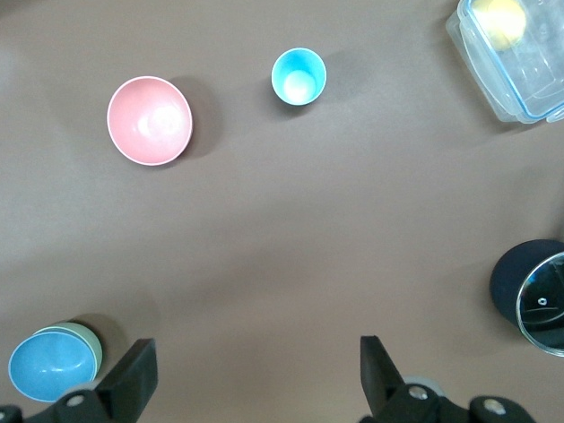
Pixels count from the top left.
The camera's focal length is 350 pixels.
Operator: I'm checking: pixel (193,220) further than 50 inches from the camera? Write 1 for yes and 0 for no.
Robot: 0
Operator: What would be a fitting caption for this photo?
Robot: Colorful bowls, a cup and other containers spread across a plain surface beneath a robotic gripper.
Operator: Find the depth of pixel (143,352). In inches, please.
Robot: 5.3 inches.
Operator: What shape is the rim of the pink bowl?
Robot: The rim of the pink bowl is round.
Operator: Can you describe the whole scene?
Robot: Several containers sit on a plain grayish-brown surface, including a pink bowl, a small turquoise cup, and a blue bowl nested with a pale green one. A clear plastic container with something yellow in it is at the top right, and a dark cylindrical container lies at the right edge. Two black gripper fingers reach in from the bottom.
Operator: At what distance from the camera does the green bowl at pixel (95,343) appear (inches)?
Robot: 24.3 inches.
